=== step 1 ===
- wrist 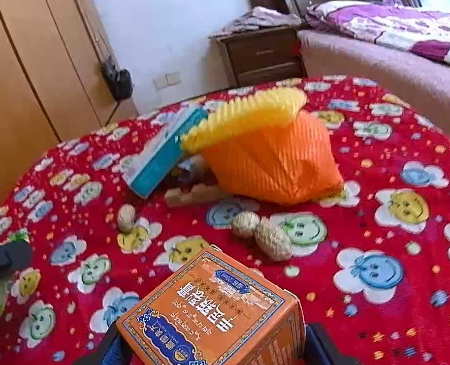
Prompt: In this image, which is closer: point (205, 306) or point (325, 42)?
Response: point (205, 306)

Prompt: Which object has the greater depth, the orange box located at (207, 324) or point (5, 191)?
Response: point (5, 191)

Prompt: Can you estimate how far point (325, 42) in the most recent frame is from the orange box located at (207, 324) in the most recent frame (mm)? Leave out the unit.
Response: 1524

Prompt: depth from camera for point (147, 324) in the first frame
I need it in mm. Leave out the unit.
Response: 92

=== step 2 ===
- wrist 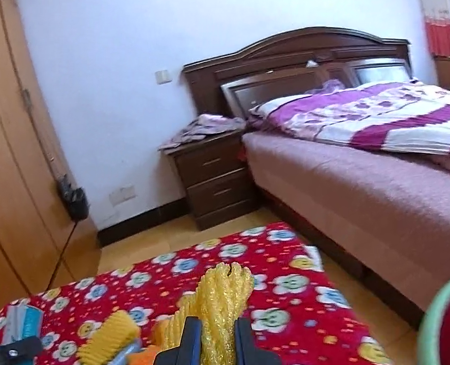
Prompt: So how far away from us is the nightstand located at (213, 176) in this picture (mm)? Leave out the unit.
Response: 1764

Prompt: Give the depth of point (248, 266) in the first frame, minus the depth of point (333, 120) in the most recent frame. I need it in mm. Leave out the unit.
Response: -1274

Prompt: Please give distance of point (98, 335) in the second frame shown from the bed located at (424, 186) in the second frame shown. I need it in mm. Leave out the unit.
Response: 803

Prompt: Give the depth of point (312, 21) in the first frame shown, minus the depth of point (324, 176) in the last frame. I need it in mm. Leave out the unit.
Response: 528

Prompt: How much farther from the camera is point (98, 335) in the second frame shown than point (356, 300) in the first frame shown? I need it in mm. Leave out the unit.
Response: 161

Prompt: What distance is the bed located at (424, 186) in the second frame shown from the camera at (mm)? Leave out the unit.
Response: 688

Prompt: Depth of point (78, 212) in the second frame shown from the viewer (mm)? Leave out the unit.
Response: 1514

